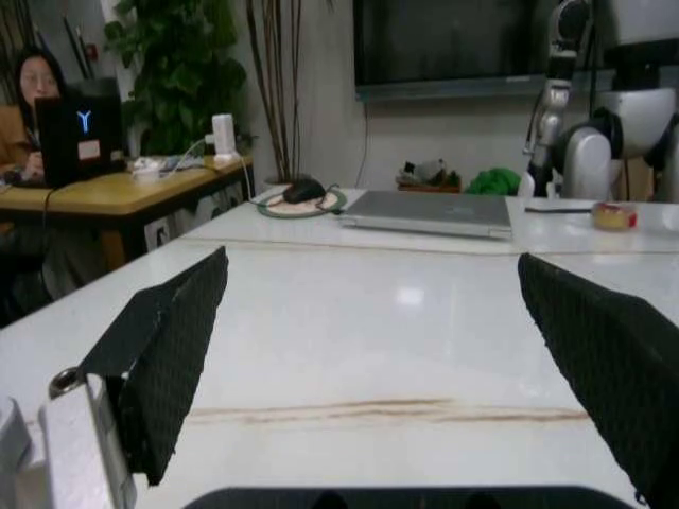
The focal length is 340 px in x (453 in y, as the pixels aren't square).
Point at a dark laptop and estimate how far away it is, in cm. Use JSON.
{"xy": [81, 127], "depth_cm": 141.7}
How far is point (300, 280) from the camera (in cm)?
50.5
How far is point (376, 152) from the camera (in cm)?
261.4
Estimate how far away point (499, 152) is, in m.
2.305
